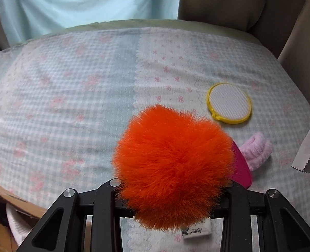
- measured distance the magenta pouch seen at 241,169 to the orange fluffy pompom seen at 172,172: 20.4 centimeters
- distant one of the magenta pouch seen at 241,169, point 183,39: point 183,39
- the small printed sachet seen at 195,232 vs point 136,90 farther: point 136,90
